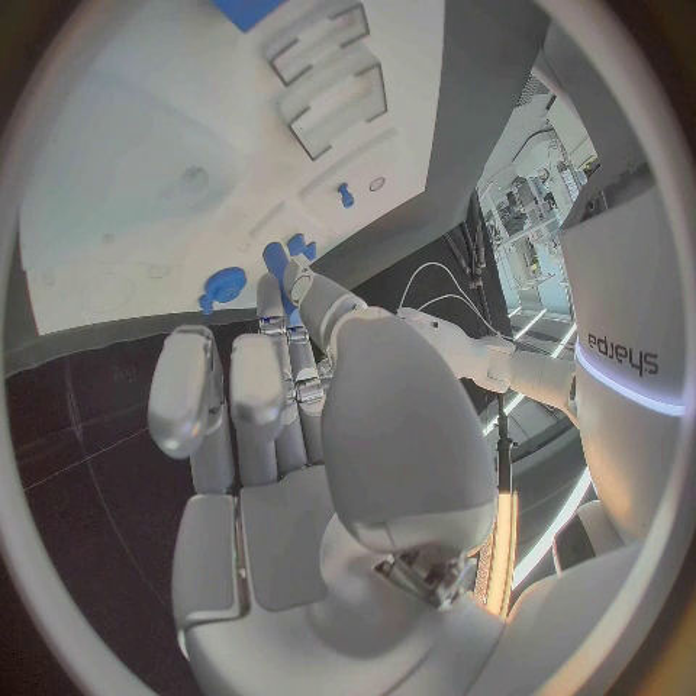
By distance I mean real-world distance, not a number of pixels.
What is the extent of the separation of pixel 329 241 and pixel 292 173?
0.159m

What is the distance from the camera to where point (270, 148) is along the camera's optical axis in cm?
11.4

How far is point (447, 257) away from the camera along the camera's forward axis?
649 mm

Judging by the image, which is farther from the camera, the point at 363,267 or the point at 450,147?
the point at 363,267

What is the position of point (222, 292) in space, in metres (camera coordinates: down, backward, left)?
(-0.061, -0.236, 0.162)

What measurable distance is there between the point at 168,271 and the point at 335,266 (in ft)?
1.106

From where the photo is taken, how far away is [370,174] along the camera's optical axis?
0.187m

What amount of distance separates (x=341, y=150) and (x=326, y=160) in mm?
15

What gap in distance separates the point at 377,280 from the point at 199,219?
636mm

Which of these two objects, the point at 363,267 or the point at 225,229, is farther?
the point at 363,267

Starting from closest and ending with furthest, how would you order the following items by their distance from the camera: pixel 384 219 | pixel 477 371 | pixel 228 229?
pixel 228 229, pixel 384 219, pixel 477 371

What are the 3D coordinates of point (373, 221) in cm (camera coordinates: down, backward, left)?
(-17.2, -30.6, -5.5)

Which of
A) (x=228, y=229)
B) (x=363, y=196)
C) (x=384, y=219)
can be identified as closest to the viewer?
(x=228, y=229)

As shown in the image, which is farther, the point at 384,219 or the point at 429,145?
the point at 384,219

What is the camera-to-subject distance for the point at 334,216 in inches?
9.44

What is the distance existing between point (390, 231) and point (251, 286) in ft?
0.970

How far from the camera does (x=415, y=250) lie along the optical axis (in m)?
0.630

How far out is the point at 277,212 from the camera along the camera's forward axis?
184 mm

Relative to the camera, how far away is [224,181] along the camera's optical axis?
118 mm

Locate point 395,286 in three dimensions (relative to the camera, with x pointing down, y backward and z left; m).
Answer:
(-0.180, -0.695, -0.199)

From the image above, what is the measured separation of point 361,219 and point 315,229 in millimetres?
82

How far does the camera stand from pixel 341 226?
0.900 feet

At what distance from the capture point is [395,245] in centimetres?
49.4
